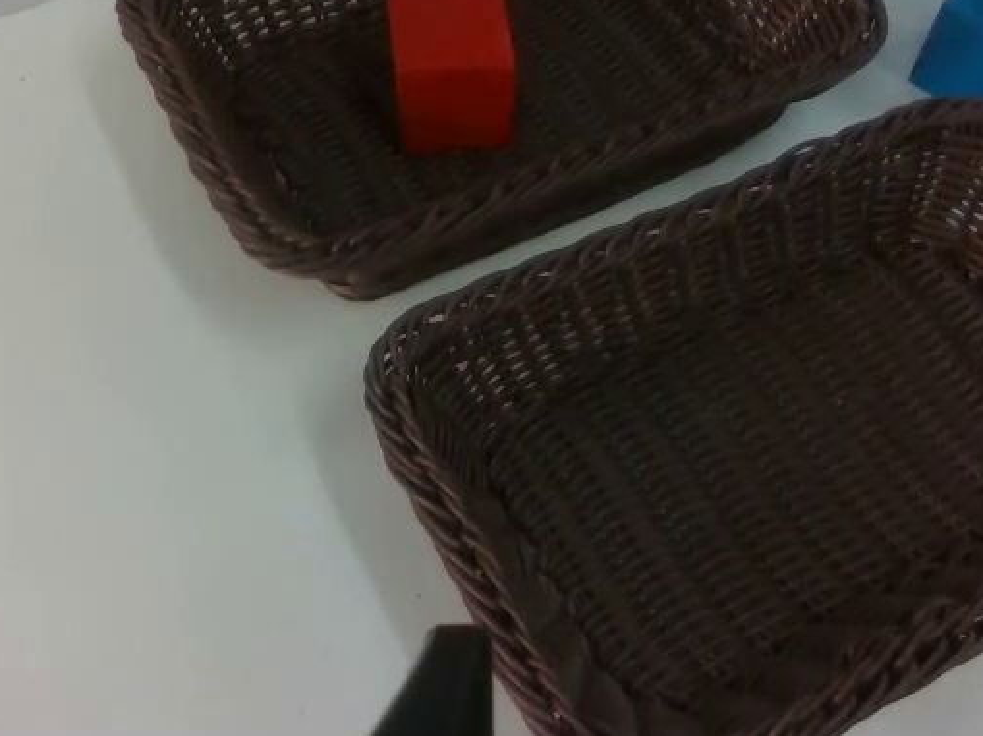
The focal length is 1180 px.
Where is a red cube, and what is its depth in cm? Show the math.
Pixel: (452, 51)
Endpoints: (394, 71), (515, 60)
Size in pixels = √((515 - 394)² + (71 - 60)²) = 121 px
True size ≈ 4.9 cm
Distance = focal length × true size / size in pixels = 1180 × 4.9 / 121 = 47.8 cm
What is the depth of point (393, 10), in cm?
49.6
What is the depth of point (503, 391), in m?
0.459
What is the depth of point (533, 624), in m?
0.378
